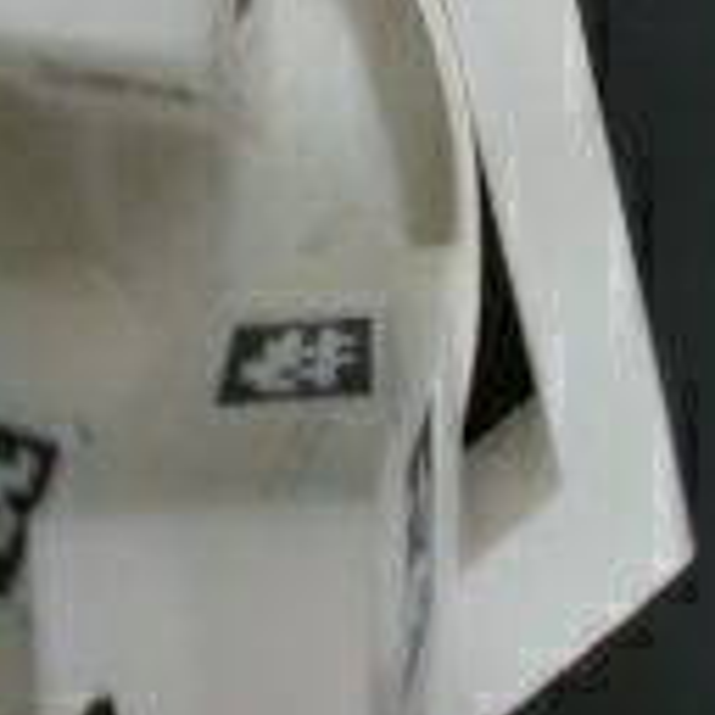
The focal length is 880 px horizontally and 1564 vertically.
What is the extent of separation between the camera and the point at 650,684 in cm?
20.8

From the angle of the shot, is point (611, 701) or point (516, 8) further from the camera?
point (611, 701)

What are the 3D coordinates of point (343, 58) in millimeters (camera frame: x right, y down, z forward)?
(-3, -33, 172)

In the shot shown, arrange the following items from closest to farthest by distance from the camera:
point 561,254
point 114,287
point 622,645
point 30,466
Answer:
point 30,466
point 561,254
point 114,287
point 622,645

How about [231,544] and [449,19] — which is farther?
[449,19]

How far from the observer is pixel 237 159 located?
6.90 inches

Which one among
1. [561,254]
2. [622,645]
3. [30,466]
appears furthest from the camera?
[622,645]

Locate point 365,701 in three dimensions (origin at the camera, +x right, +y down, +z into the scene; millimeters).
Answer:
(1, 22, 101)

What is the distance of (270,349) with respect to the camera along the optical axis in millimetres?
132

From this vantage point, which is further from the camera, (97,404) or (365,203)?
(365,203)

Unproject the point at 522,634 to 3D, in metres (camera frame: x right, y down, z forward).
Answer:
(0.032, 0.031, 0.172)

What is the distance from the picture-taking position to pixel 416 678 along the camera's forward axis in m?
0.130

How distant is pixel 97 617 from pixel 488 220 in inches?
4.28

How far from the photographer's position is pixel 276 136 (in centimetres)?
17.4

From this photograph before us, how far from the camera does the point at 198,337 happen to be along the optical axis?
136 mm

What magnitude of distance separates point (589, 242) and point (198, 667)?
8.8 cm

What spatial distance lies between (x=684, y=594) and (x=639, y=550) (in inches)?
1.64

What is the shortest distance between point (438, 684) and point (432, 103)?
0.209 feet

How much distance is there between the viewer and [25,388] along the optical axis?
5.75 inches

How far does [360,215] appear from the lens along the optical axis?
17.7cm

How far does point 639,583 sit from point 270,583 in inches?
3.88

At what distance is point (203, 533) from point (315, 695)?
1.6 centimetres

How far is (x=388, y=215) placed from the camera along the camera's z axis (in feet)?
0.577
